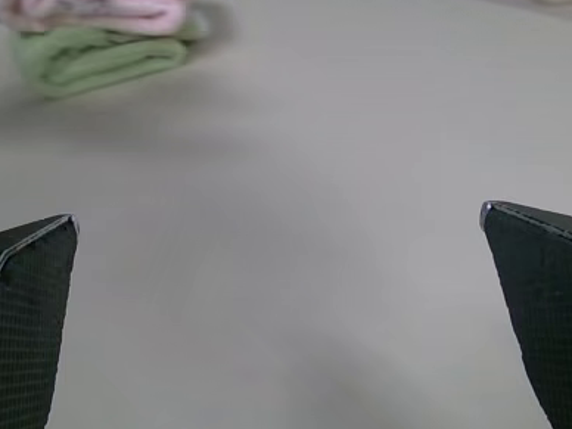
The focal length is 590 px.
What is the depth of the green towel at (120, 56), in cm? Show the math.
Physical size ~ 13.9 cm
Opposite edges: (19, 68), (189, 49)
Size in the image = sqrt((189 - 19)**2 + (68 - 49)**2) = 171 px
Depth = focal length * physical size / size in the image = 590 * 13.9 / 171 = 48.0 cm
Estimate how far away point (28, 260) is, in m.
0.079
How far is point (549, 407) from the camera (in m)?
0.080
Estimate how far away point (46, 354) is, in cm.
8.3
